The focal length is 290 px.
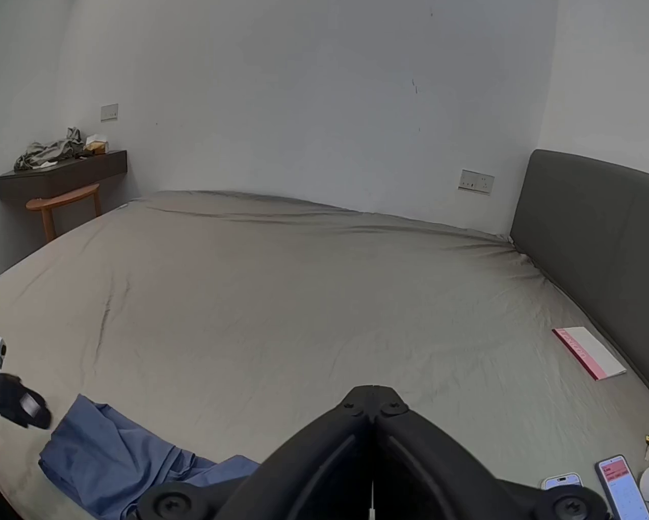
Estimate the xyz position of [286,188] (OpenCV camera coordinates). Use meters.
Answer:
(-0.199, -0.361, 1.438)

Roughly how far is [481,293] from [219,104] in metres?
1.458

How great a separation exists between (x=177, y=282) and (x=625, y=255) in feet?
4.133

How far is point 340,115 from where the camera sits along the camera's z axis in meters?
1.257

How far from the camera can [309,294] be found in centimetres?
72.0

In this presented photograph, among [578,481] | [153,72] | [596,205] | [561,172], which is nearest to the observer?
[578,481]

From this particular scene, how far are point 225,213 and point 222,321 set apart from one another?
2.369 ft

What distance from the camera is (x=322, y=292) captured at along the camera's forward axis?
734 mm

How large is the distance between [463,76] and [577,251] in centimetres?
94.2

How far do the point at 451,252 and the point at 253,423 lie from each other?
3.074ft

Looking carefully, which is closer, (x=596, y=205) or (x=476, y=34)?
(x=596, y=205)

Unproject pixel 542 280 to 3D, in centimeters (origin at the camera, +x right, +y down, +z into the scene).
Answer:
(82.6, 7.6, 89.1)

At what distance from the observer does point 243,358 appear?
506mm

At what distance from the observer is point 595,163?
0.665 m

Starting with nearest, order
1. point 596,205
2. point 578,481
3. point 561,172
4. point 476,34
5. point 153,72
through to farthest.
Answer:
point 578,481
point 596,205
point 561,172
point 476,34
point 153,72

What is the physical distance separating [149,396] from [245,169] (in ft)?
4.069

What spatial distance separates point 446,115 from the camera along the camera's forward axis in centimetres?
117.0

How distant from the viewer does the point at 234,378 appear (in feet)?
1.518

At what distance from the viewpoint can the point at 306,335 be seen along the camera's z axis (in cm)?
58.0

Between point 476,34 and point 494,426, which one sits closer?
point 494,426

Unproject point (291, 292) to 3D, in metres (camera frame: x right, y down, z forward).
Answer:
(-0.082, 0.079, 0.720)

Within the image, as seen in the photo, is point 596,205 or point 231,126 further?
point 231,126

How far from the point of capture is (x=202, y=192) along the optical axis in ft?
4.950
